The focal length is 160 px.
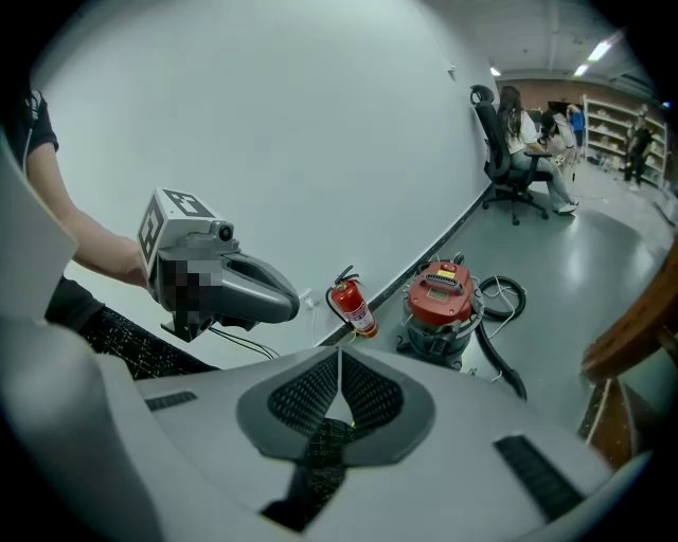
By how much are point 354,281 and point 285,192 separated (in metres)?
0.471

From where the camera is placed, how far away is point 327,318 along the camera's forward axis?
86.2 cm

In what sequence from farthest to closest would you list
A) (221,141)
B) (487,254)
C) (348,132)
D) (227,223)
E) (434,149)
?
(487,254) > (434,149) > (348,132) > (221,141) > (227,223)

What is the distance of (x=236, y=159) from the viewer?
0.405 metres

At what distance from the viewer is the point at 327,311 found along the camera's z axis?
0.843 metres

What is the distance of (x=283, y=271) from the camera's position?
2.099 ft

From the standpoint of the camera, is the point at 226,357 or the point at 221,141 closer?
the point at 221,141

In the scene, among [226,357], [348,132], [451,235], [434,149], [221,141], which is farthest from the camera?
[451,235]

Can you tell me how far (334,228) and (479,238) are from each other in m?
1.248

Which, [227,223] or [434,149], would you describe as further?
[434,149]

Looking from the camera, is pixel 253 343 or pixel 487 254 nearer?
pixel 253 343

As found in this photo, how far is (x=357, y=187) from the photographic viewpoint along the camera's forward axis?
64.9 cm

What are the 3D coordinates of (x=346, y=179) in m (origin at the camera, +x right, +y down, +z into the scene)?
(0.030, -0.372, 0.612)

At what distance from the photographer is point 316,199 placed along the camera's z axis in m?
0.589

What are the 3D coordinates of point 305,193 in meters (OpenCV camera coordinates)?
(-0.129, -0.285, 0.561)

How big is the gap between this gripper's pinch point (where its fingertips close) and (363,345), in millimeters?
893

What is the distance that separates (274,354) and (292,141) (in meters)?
0.996

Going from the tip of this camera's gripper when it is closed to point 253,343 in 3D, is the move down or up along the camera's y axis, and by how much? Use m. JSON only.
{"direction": "down", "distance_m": 0.322}

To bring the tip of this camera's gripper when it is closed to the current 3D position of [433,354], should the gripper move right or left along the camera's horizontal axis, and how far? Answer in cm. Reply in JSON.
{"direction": "right", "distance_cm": 28.9}

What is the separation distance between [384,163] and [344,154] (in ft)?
0.700

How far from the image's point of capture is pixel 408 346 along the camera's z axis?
72.8 cm

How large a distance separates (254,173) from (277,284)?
0.511 m

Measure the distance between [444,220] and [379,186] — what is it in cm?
73.1

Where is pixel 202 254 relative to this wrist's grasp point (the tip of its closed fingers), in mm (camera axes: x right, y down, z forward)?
(-123, -66, 17)

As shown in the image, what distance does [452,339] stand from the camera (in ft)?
1.319

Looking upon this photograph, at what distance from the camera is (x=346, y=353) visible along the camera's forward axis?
0.327 ft

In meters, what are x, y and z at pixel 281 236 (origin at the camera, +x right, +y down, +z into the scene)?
(-0.223, -0.122, 0.582)
